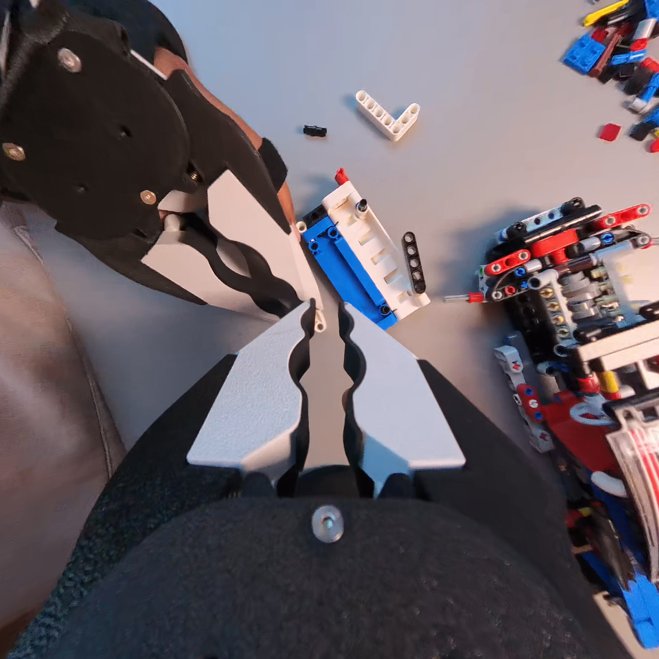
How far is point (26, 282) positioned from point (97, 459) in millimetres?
142

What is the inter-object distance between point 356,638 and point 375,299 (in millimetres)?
169

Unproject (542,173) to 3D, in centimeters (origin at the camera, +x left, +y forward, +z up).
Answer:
(-14.0, 18.1, 10.2)

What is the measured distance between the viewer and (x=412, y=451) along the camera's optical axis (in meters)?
0.066

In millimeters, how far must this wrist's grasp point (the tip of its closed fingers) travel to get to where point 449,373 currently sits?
107

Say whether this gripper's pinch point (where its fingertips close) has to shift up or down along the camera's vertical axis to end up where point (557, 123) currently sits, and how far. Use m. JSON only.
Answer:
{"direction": "up", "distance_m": 0.118}

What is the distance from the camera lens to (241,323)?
213mm

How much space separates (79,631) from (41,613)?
0.51 inches

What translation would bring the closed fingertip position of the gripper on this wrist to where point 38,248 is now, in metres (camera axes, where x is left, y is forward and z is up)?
(0.240, 0.076, 0.052)

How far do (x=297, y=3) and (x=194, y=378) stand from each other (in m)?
0.281

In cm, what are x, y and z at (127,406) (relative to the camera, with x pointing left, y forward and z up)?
(16.8, 22.9, -6.4)

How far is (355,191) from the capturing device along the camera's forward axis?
0.597 ft

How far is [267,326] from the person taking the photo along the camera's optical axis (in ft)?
0.693

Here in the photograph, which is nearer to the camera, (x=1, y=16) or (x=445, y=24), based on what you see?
(x=1, y=16)

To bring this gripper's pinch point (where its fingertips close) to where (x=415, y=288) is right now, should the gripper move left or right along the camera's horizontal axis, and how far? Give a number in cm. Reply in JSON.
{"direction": "right", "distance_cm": 5.4}

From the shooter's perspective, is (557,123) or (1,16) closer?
(1,16)

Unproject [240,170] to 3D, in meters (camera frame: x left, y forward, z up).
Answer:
(0.039, 0.123, 0.071)

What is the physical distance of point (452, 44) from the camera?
18.2 cm

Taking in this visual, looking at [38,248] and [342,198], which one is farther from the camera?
[38,248]

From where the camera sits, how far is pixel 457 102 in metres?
0.184

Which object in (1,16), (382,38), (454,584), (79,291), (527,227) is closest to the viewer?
(454,584)

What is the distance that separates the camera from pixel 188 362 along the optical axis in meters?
0.221

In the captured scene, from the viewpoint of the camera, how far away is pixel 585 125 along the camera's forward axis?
0.176 meters

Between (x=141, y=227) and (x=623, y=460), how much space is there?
244 mm

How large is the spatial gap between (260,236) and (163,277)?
0.189ft

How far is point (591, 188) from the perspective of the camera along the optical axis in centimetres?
17.8

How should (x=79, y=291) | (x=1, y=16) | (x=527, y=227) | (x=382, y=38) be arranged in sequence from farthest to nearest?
1. (x=79, y=291)
2. (x=382, y=38)
3. (x=527, y=227)
4. (x=1, y=16)
